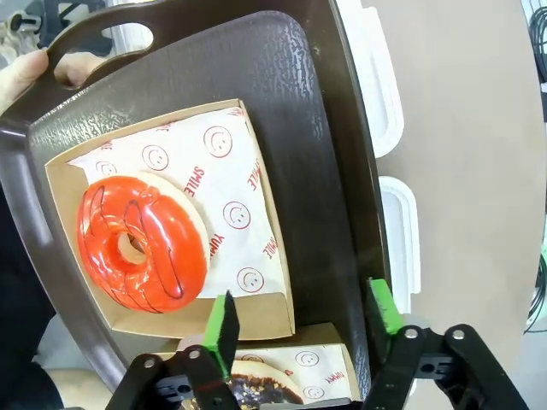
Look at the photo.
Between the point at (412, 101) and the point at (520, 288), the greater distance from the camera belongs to the point at (520, 288).
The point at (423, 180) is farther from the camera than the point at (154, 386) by 29.1 centimetres.
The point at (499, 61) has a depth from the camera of 30.2 centimetres.
